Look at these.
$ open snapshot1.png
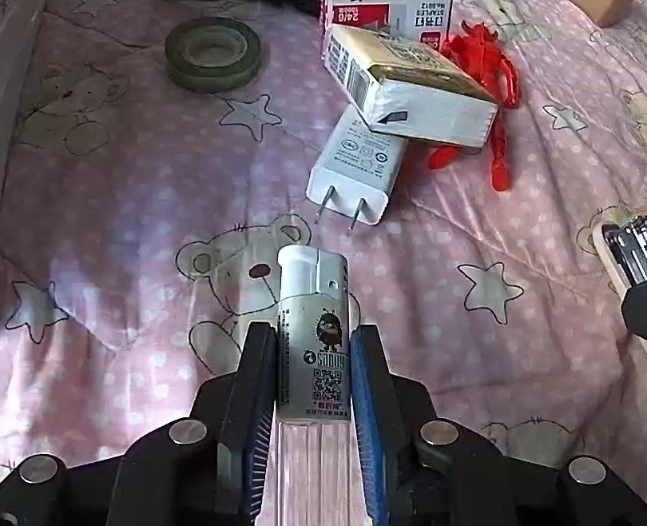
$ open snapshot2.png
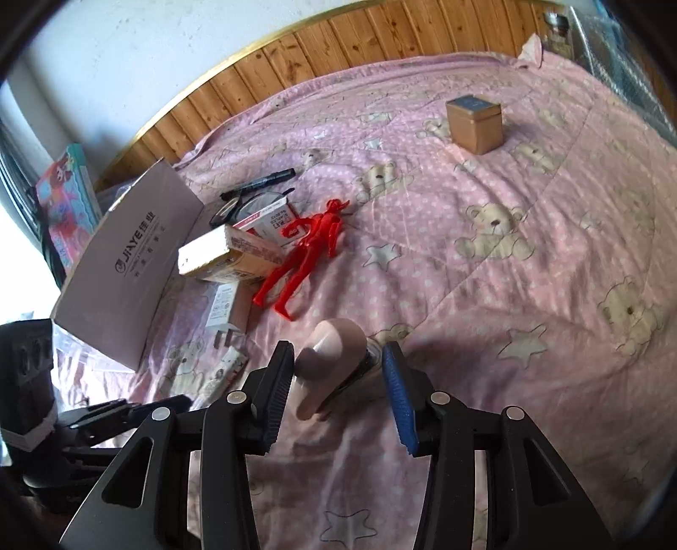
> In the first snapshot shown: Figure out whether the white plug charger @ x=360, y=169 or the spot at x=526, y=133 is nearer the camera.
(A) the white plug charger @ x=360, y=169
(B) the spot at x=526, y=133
(A)
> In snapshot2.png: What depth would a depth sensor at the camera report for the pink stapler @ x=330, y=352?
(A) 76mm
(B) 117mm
(B)
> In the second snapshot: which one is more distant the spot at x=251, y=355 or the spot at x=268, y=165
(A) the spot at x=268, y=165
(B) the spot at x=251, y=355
(A)
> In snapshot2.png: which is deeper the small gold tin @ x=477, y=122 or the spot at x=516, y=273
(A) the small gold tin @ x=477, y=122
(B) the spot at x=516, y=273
(A)
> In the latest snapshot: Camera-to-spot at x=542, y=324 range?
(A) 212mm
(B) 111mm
(B)
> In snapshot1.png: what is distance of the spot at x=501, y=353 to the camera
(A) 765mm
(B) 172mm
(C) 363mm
(B)
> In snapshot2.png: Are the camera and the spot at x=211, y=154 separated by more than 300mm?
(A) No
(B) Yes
(B)
